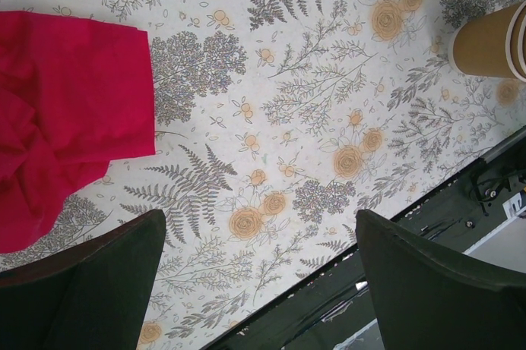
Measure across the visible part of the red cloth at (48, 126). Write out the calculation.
Physical size ≈ 19.5 cm
Opposite edges: (48, 15), (48, 231)
Size in pixels = 231 - 15 = 216 px
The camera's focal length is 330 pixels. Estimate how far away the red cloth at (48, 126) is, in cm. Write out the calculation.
Depth = focal length · physical size / size in pixels = 330 · 19.5 / 216 = 29.8 cm
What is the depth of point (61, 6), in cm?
29.0
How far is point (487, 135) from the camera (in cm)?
46.2
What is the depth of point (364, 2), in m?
0.37
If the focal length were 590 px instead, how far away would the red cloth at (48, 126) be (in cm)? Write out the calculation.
Depth = focal length · physical size / size in pixels = 590 · 19.5 / 216 = 53.3 cm
